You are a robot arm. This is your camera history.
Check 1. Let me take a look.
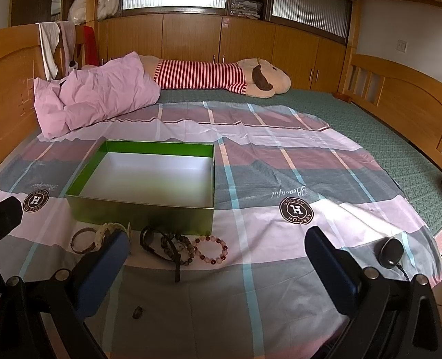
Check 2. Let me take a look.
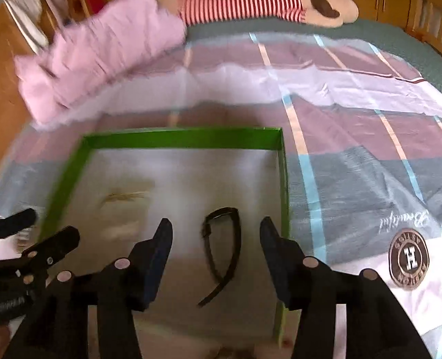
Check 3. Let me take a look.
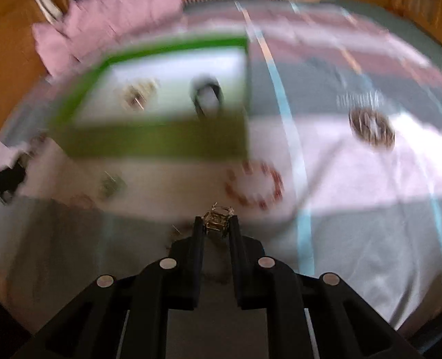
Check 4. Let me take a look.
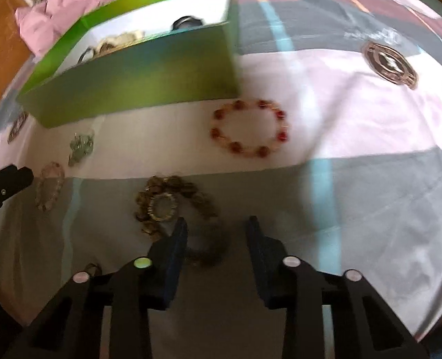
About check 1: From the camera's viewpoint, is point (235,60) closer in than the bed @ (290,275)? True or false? false
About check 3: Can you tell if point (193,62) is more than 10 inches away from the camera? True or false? true
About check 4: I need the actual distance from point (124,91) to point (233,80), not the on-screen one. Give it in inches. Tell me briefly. 3.9 inches
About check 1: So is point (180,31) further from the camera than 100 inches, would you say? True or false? false
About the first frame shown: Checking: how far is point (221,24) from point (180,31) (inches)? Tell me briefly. roughly 10.6 inches
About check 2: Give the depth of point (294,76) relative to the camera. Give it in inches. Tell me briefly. Point (294,76) sits about 15.6 inches away.
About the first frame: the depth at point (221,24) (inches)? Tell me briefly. Estimated at 44.0 inches.
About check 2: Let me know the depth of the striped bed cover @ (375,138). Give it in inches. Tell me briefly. Roughly 11.0 inches.
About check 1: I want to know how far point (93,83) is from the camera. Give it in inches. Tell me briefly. 26.5 inches from the camera.
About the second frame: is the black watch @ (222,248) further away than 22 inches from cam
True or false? false
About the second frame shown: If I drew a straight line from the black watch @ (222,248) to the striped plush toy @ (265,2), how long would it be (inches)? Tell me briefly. Around 36.6 inches, point to point.
